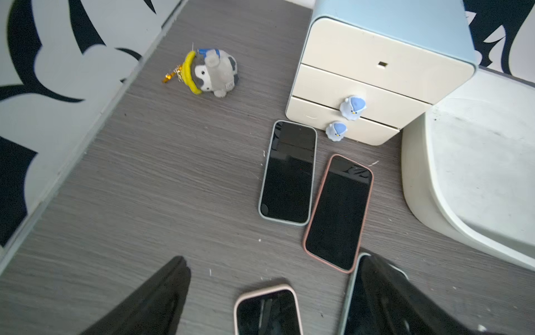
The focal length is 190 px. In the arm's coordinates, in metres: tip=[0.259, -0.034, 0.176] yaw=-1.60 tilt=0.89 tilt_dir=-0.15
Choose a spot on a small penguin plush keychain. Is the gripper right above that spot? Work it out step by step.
Small penguin plush keychain: at (212, 73)
Going straight down, the gripper lands at: (254, 257)
Gap right in the picture ≈ -0.073 m
Gap up in the picture ≈ 0.231 m
Picture right, in the arm's axes = (cos(yaw), sin(yaw)) = (cos(-1.60), sin(-1.60)) = (-0.029, -1.000)
Picture up, in the arm's axes = (-sin(yaw), cos(yaw)) = (1.000, -0.029)
Move = gap right × picture right + gap up × picture up = -0.073 × (-0.029, -1.000) + 0.231 × (1.000, -0.029) = (0.233, 0.066) m
Goal = tip + move = (0.259, -0.034) + (0.233, 0.066) = (0.492, 0.032) m
Distance to move = √(0.233² + 0.066²) = 0.242 m
Lined up (within 0.02 m)? 0.242 ≥ 0.02, so no
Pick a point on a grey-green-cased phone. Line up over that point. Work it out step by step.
Grey-green-cased phone: at (287, 174)
Going straight down, the gripper lands at: (254, 257)
Gap right in the picture ≈ 0.045 m
Gap up in the picture ≈ 0.106 m
Picture right, in the arm's axes = (cos(yaw), sin(yaw)) = (cos(-1.60), sin(-1.60)) = (-0.029, -1.000)
Picture up, in the arm's axes = (-sin(yaw), cos(yaw)) = (1.000, -0.029)
Move = gap right × picture right + gap up × picture up = 0.045 × (-0.029, -1.000) + 0.106 × (1.000, -0.029) = (0.105, -0.048) m
Goal = tip + move = (0.259, -0.034) + (0.105, -0.048) = (0.364, -0.082) m
Distance to move = √(0.105² + (-0.048)²) = 0.115 m
Already lined up (within 0.02 m)? 0.115 ≥ 0.02, so no
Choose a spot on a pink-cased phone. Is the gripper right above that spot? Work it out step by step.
Pink-cased phone: at (339, 211)
Going straight down, the gripper lands at: (254, 257)
Gap right in the picture ≈ 0.121 m
Gap up in the picture ≈ 0.056 m
Picture right, in the arm's axes = (cos(yaw), sin(yaw)) = (cos(-1.60), sin(-1.60)) = (-0.029, -1.000)
Picture up, in the arm's axes = (-sin(yaw), cos(yaw)) = (1.000, -0.029)
Move = gap right × picture right + gap up × picture up = 0.121 × (-0.029, -1.000) + 0.056 × (1.000, -0.029) = (0.052, -0.123) m
Goal = tip + move = (0.259, -0.034) + (0.052, -0.123) = (0.311, -0.157) m
Distance to move = √(0.052² + (-0.123)²) = 0.134 m
Lined up (within 0.02 m)? 0.134 ≥ 0.02, so no
